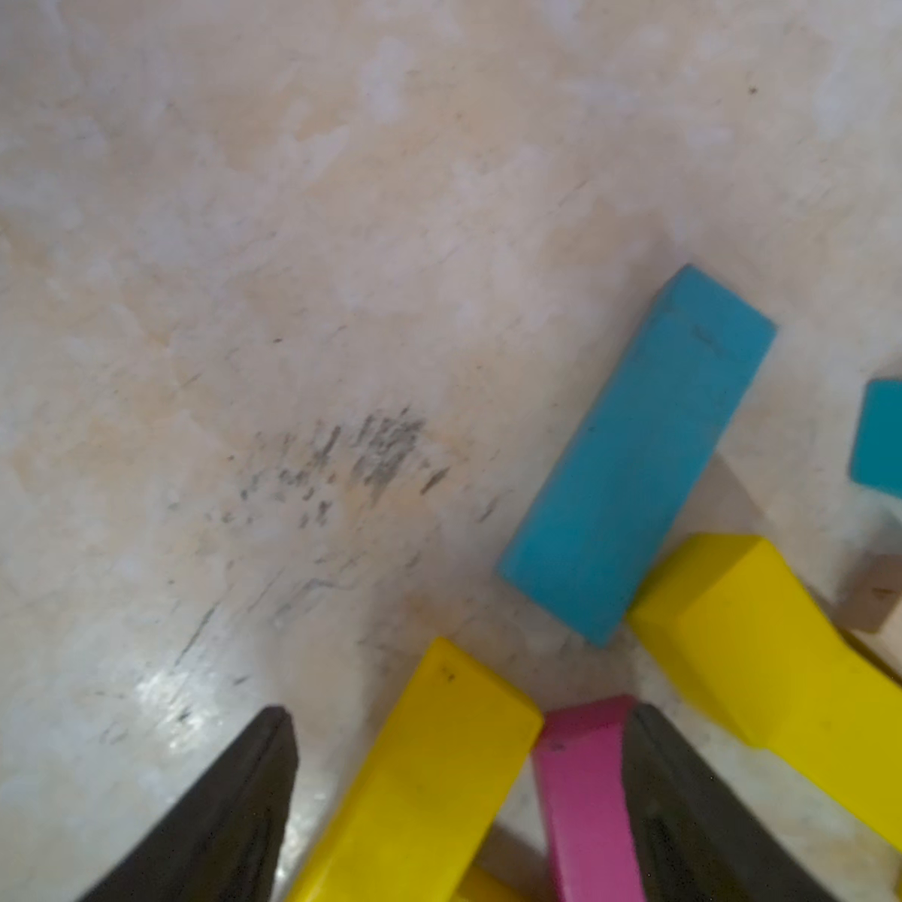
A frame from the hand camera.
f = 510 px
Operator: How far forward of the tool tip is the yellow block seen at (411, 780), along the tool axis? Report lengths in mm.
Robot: 6 millimetres.
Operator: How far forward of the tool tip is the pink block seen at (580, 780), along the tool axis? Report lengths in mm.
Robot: 8 millimetres.
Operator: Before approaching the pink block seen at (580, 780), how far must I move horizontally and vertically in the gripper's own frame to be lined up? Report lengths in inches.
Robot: Right: 1.1 inches, down: 1.0 inches.
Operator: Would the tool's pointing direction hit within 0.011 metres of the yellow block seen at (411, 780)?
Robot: Nope.
